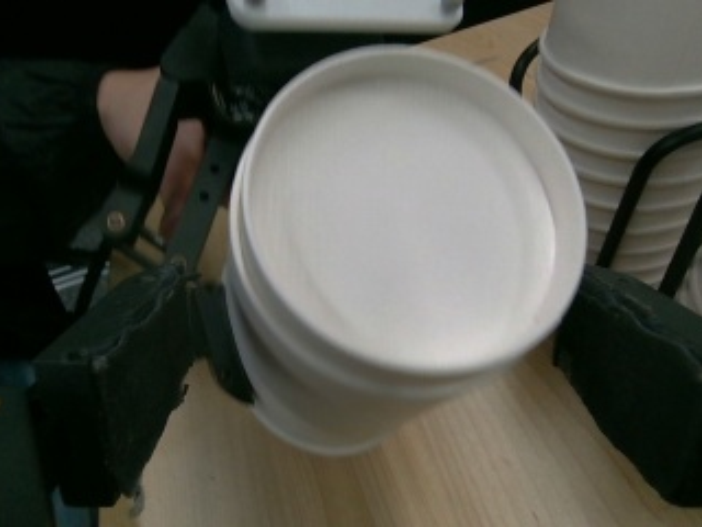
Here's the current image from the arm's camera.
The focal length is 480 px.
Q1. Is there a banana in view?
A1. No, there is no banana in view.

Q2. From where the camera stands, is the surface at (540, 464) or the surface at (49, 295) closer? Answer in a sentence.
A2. Pretty sure it's the surface at (540, 464).

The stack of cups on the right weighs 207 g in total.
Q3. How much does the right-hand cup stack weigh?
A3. The right-hand cup stack weighs 207 g.

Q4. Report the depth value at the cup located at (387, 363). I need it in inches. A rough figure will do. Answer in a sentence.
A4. It's about 3 inches away.

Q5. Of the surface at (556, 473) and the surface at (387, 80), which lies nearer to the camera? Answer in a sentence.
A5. It's the surface at (387, 80).

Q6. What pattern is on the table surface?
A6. Light wood grain.

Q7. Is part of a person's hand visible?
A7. Yes, part of a hand is visible on the left.

